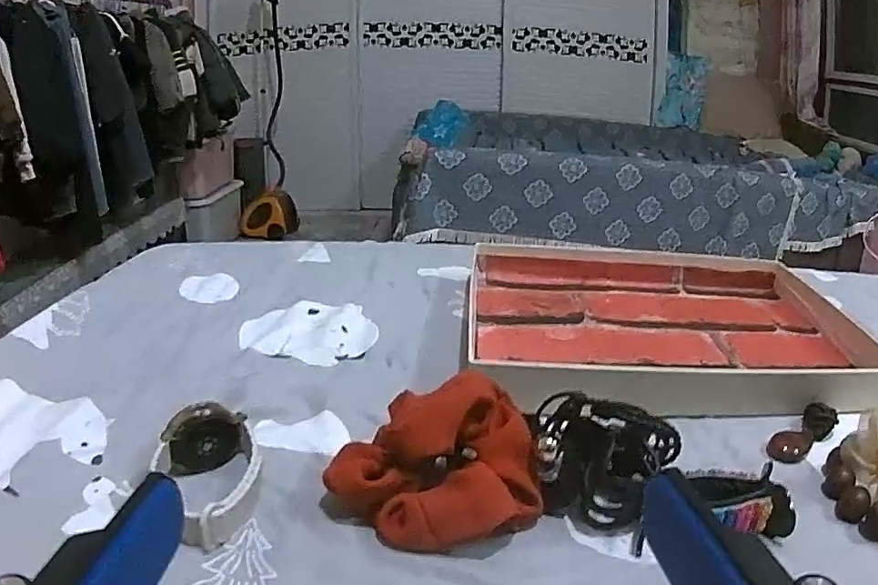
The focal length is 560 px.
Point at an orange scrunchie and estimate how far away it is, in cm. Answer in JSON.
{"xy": [390, 485], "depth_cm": 23.4}
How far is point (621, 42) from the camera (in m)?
3.126
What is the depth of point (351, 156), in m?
3.546
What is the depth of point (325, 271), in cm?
54.2
